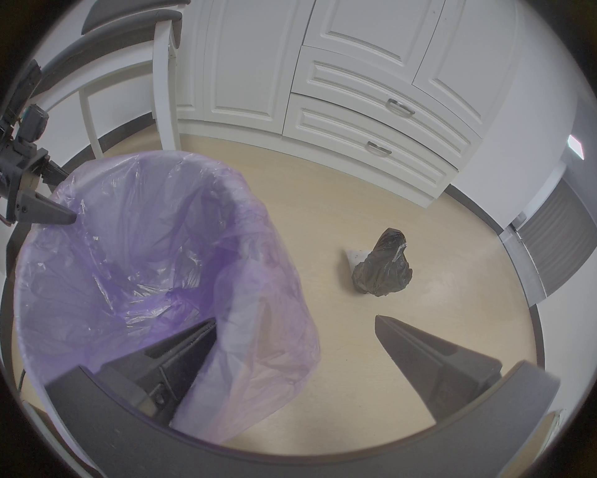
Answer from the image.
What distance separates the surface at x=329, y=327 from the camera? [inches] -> 11.2 inches
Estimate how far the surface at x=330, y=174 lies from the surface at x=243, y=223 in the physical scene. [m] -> 0.652 meters
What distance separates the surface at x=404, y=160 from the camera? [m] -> 0.563 meters
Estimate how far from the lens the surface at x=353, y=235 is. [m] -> 0.454 meters
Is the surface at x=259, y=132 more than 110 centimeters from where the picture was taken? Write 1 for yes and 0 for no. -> 0
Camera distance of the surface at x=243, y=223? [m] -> 0.087 meters
